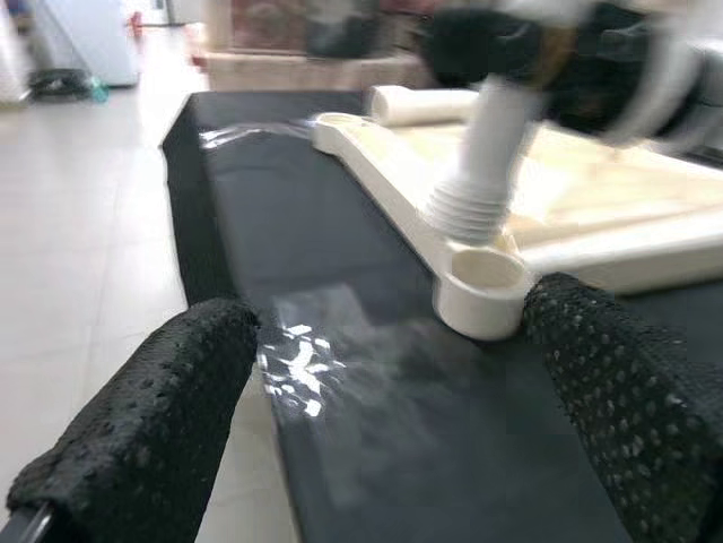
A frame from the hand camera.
Q1. Find the distance between the point at (329,80) and the camera. Give it in millimeters.
A1. Looks like 1097 mm.

Q2. What is the distance between the point at (375,509) and the point at (279,229), measured point to point? Give it in millimeters.
A2. My estimate is 270 mm.

Q3. Can you tell me whether the point at (481,437) or the point at (337,265) is closer to the camera?
A3. That would be the point at (481,437).

Q4. In this photo, does the point at (279,229) lie less than 700 mm from the point the shot was taken from? Yes or no?
A4. Yes

Q5. What depth does the camera see the point at (414,525) at? Give it in millimeters.
A5. Approximately 205 mm.

